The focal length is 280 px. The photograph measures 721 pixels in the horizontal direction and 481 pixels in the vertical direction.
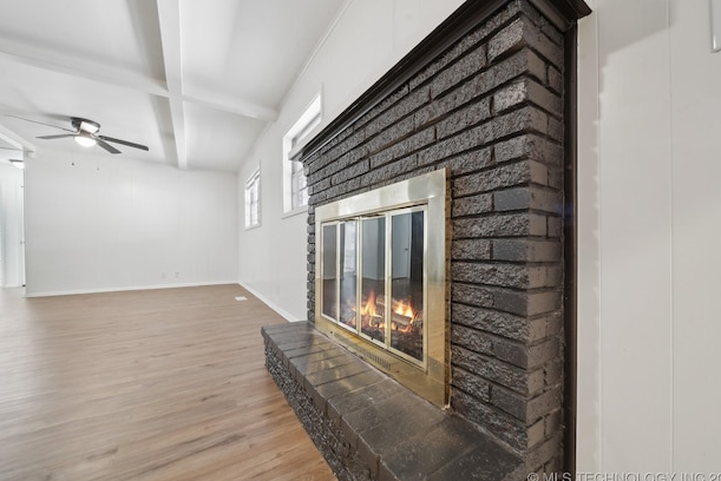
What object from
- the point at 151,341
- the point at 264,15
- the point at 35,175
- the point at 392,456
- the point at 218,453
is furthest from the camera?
the point at 35,175

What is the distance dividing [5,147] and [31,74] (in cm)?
388

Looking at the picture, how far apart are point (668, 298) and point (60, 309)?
6.16 metres

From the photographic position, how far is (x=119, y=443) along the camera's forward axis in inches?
54.2

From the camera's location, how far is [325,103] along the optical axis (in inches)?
92.6

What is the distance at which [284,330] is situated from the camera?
6.81 ft

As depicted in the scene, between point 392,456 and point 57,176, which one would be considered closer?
point 392,456

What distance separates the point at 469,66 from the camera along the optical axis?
99 centimetres

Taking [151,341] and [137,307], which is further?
[137,307]

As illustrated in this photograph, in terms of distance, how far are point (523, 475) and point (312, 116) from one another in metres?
3.08

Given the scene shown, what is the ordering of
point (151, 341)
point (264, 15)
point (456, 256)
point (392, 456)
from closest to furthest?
point (392, 456), point (456, 256), point (264, 15), point (151, 341)

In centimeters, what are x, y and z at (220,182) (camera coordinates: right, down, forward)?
(-325, -136, 660)

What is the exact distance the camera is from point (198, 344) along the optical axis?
2.66 m

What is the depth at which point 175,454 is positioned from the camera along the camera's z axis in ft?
4.27

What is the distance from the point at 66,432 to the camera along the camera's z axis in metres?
1.47

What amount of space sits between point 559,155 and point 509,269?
43cm

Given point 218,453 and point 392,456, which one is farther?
point 218,453

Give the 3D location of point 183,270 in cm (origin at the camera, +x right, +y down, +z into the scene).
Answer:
(-384, 66, 618)

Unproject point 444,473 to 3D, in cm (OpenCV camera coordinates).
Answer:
(24, 66, 79)

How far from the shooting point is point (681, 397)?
70 centimetres

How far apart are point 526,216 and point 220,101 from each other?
3.50 m

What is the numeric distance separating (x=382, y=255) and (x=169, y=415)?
1508 millimetres

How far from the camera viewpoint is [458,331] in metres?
1.04
